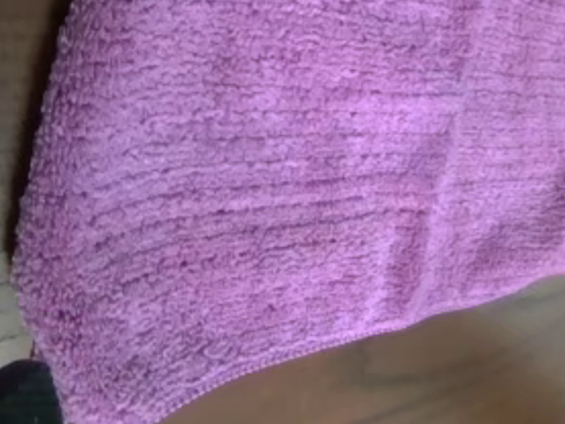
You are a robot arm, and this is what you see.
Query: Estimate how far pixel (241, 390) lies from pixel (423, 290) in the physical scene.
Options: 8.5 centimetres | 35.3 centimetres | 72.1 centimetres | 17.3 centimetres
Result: 8.5 centimetres
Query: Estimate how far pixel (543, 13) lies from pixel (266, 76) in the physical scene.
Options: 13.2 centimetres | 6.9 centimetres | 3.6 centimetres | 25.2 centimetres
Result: 13.2 centimetres
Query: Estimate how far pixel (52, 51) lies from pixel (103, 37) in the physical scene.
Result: 1.2 centimetres
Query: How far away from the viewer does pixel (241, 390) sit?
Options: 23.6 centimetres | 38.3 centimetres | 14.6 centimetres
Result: 23.6 centimetres
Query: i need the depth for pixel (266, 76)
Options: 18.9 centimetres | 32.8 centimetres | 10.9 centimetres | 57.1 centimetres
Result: 18.9 centimetres
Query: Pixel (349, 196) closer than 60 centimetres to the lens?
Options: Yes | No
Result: Yes
